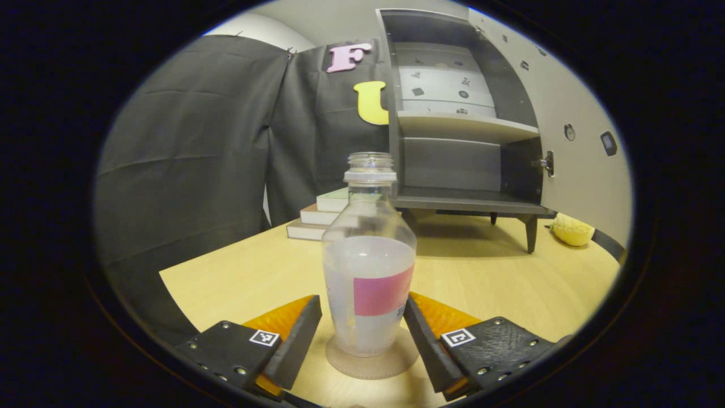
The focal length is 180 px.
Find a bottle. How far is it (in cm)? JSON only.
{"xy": [369, 238], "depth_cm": 9.5}
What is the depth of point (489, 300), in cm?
19.7
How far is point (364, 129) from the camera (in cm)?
81.4
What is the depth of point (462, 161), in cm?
54.3
